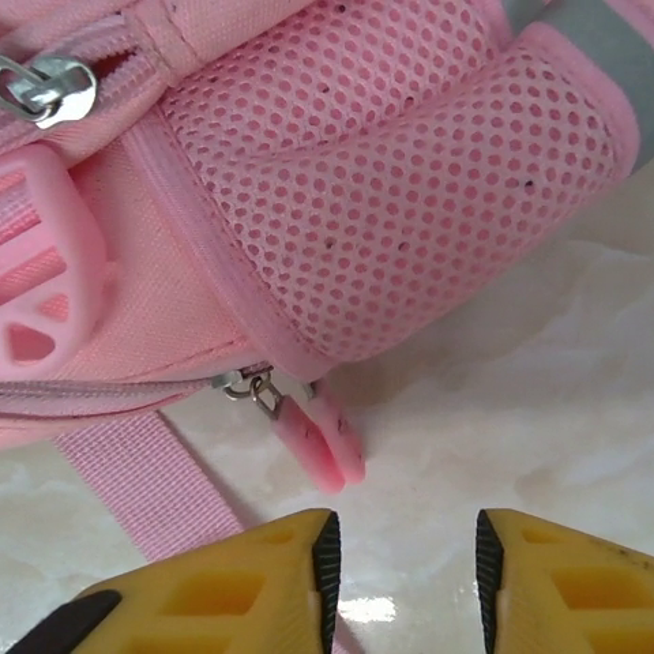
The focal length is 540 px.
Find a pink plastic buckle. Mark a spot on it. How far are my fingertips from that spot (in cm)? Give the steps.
Where the fingertips would meet: pixel (409, 535), depth ≈ 9.3 cm
Pink plastic buckle: pixel (34, 285), depth ≈ 8.8 cm
Ahead = object depth - fingertip depth = 8.8 - 9.3 = -0.5 cm
Right of the fingertips ≈ -6.2 cm
Down from the fingertips ≈ -4.3 cm
Straight-line distance = √(ahead² + right² + down²) = √((-0.5)² + (-6.2)² + (-4.3)²) = 7.6 cm
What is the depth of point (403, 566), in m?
0.15
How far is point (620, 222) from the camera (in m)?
0.15
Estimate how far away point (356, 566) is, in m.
0.15
